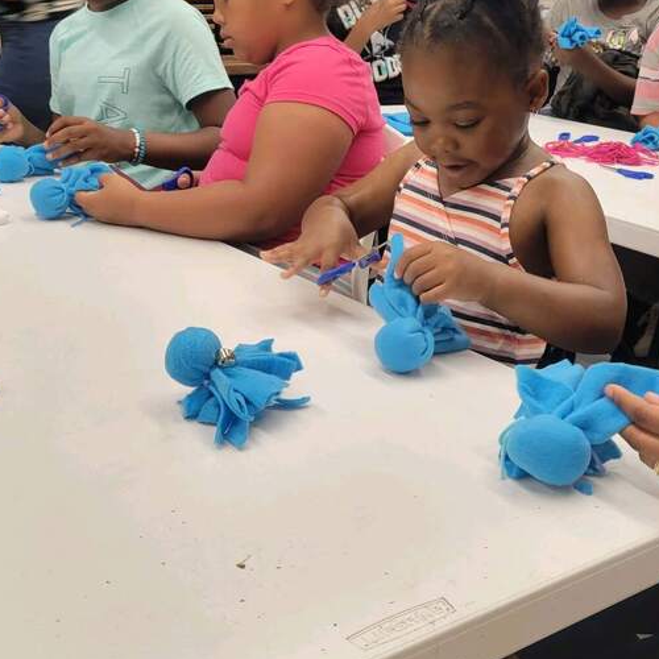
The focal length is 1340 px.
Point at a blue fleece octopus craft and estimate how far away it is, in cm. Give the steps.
Location: (571, 421)
Edges: (502, 471), (646, 367)
Size in the image = √((646 - 502)² + (471 - 367)²) = 178 px
Real size ≈ 16.9 cm
Distance = focal length × real size / size in the image = 1340 × 16.9 / 178 = 127.2 cm
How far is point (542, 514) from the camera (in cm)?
124.2
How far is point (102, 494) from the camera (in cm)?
125.5
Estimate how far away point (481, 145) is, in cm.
169.3
